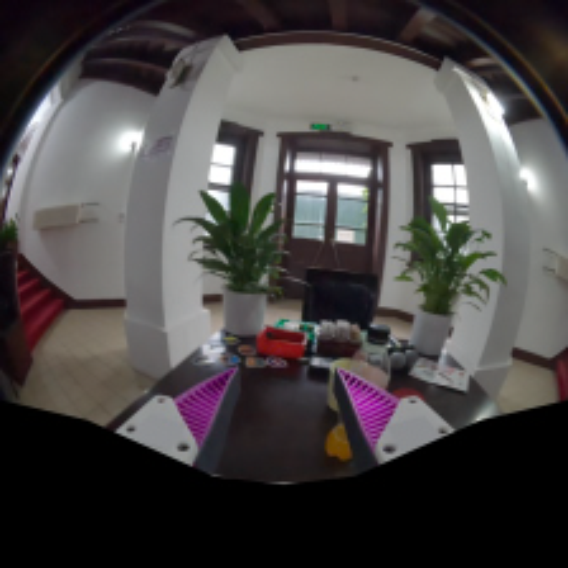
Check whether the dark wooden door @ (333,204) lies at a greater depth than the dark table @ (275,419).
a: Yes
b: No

a

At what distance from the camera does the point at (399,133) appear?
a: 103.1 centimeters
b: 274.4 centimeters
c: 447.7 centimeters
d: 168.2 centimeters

b

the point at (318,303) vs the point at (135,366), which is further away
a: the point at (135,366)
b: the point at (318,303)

a

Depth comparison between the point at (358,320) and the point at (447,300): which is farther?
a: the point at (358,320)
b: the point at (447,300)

a

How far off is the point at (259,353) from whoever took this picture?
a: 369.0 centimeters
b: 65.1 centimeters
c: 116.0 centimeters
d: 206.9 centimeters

b

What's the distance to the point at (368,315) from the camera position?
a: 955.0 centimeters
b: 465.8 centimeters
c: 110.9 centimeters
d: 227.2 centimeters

c

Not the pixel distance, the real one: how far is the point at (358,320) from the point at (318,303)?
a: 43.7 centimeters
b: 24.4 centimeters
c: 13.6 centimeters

b

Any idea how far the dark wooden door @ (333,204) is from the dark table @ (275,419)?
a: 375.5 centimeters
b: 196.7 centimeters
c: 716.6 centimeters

a

